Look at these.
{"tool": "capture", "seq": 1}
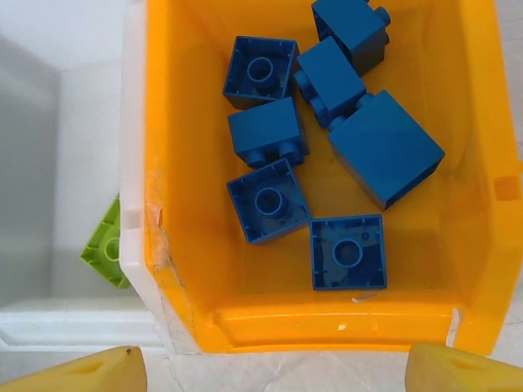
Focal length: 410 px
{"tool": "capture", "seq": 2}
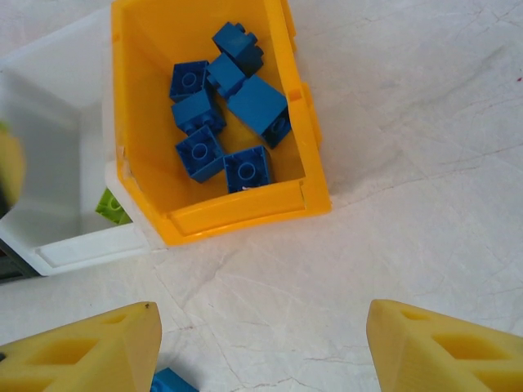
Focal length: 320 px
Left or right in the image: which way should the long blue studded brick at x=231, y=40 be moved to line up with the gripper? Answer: right
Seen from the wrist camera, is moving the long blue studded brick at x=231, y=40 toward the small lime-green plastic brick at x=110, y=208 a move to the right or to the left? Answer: left
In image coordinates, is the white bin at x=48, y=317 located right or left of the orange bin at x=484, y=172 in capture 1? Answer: left
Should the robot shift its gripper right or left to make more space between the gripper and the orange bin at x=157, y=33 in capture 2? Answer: right
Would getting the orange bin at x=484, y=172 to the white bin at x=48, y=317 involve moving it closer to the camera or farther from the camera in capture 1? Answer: farther
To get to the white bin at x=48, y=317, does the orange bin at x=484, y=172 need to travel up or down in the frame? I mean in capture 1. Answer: down
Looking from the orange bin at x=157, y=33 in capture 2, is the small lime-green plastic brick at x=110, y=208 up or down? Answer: down
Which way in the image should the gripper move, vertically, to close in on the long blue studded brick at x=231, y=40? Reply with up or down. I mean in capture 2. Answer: up
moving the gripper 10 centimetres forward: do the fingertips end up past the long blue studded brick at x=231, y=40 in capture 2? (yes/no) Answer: No.
